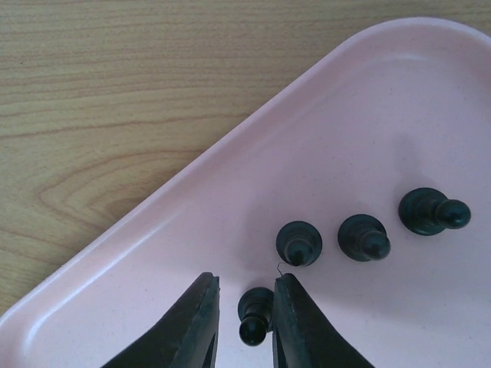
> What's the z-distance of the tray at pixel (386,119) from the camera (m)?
about 0.103 m
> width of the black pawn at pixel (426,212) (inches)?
about 0.5 in
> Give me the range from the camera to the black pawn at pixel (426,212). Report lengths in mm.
about 90 mm
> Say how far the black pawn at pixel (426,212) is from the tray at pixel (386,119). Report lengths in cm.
about 3.4 cm
